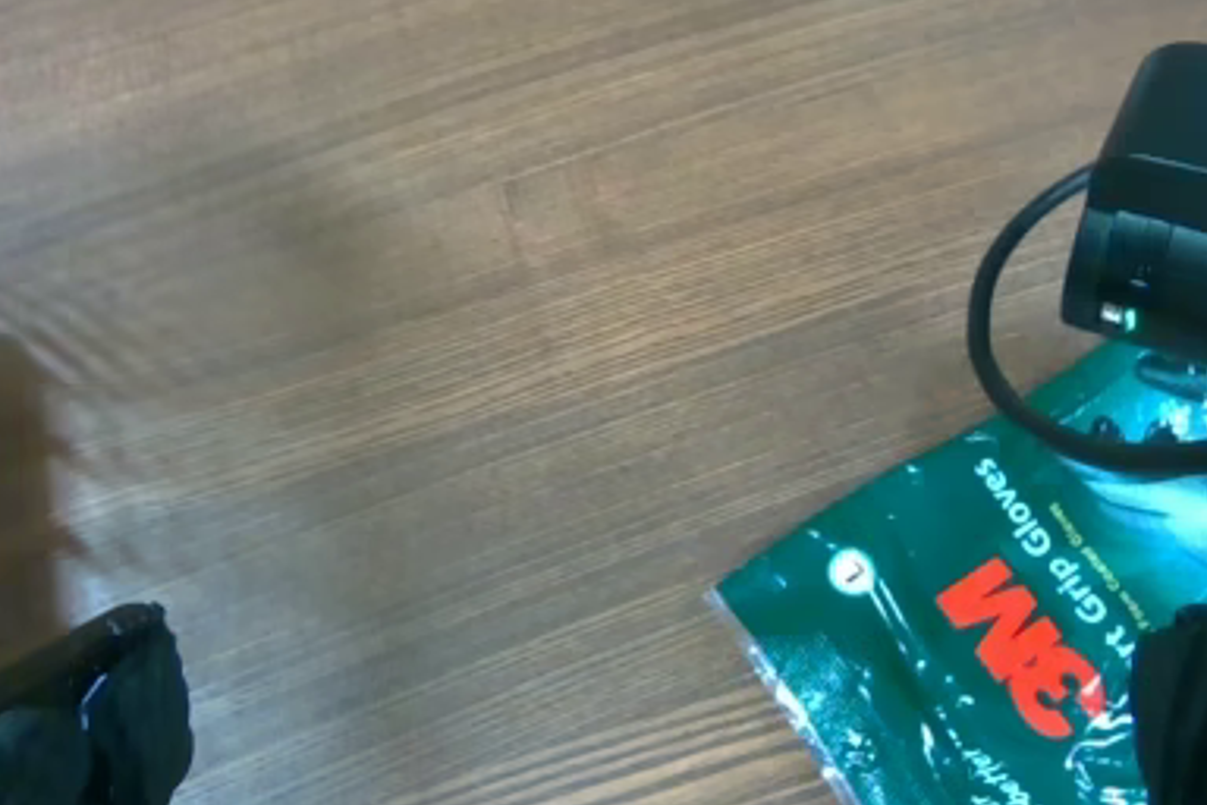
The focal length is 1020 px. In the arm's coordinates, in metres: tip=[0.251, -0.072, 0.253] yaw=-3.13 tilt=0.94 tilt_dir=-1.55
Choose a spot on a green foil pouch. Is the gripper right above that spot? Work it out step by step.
Green foil pouch: at (941, 614)
Where the gripper would land: (676, 779)
Gap right in the image: about 0.089 m
Gap up in the image: about 0.050 m
Image right, in the arm's axes = (cos(yaw), sin(yaw)) = (cos(-3.13), sin(-3.13)) = (-1.000, -0.012)
Image up, in the arm's axes = (-sin(yaw), cos(yaw)) = (0.012, -1.000)
Move = gap right * image right + gap up * image up = 0.089 * (-1.000, -0.012) + 0.050 * (0.012, -1.000) = (-0.088, -0.051) m
New position = tip + move = (0.251, -0.072) + (-0.088, -0.051) = (0.163, -0.123) m
Distance to move = sqrt((-0.088)^2 + (-0.051)^2) = 0.102 m
Lined up (within 0.02 m)? 0.102 >= 0.02, so no
